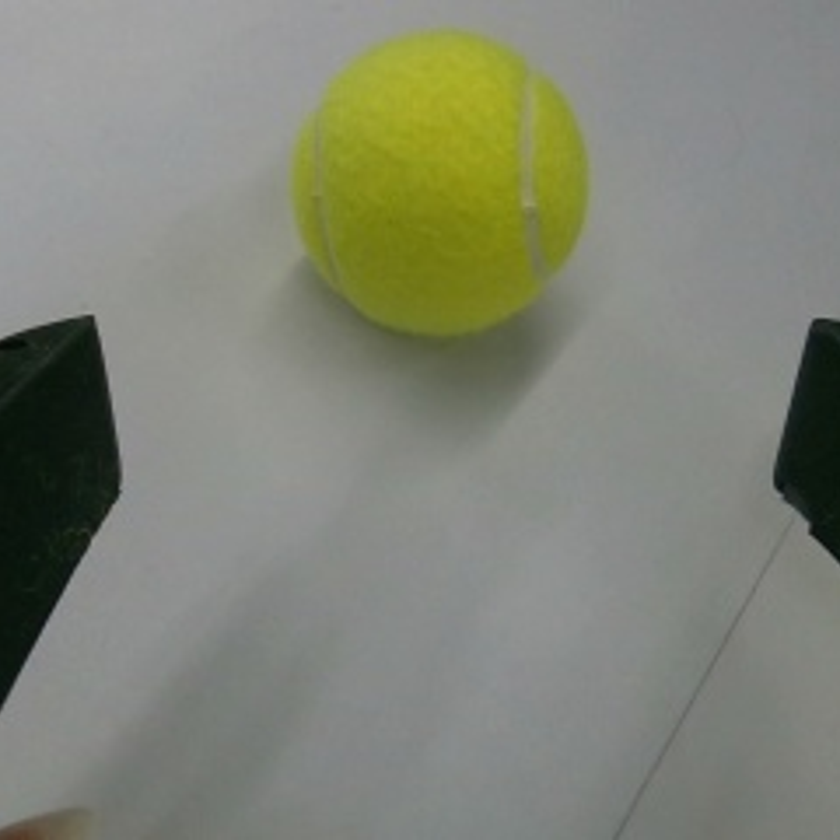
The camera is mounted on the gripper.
To grasp the tennis ball at (439,166), the gripper must open about 60 millimetres.
Looking through the camera, the tennis ball at (439,166) is about 145 millimetres away.
